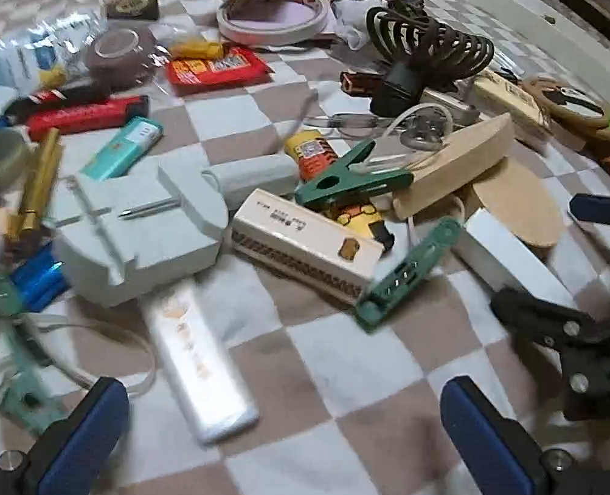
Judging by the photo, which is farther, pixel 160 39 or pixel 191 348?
pixel 160 39

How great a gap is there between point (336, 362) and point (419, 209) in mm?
85

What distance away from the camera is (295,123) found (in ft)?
0.66

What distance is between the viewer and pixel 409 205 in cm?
17.0

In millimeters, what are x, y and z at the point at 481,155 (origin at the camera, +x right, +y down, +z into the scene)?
(92, -49, 175)

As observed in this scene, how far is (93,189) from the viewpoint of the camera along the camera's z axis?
0.12 meters

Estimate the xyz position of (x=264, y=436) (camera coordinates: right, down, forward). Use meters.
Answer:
(-0.013, 0.062, 0.111)

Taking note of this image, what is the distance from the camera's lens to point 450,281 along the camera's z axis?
16.1 centimetres

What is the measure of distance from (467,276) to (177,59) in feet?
0.76

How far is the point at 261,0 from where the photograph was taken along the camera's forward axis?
0.28m

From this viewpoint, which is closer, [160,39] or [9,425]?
[9,425]

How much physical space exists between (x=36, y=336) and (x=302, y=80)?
0.21m

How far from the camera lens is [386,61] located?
0.24m

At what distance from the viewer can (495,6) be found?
1.513ft

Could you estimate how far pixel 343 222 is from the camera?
0.526 feet

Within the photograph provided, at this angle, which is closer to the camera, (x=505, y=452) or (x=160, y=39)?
(x=505, y=452)

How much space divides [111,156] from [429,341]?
170 mm
